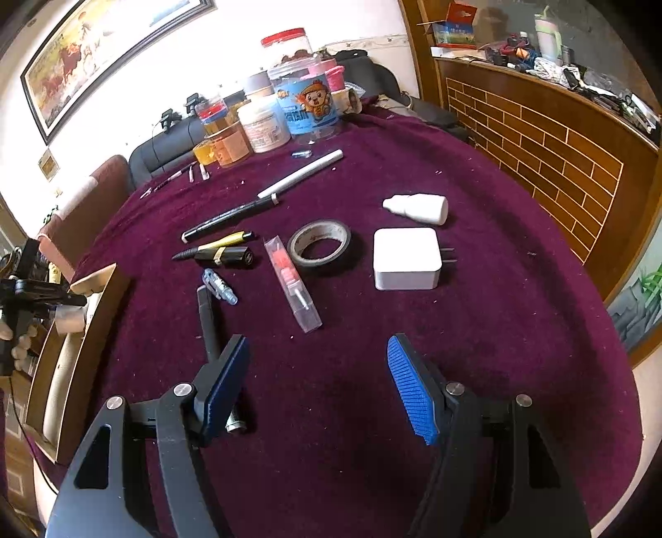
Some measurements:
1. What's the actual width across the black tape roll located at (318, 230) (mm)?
56 mm
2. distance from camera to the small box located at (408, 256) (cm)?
17.8 cm
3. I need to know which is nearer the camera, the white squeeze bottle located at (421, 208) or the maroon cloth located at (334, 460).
the maroon cloth
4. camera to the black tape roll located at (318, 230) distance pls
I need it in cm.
24.2 cm
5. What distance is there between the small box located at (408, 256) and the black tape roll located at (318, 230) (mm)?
96 mm
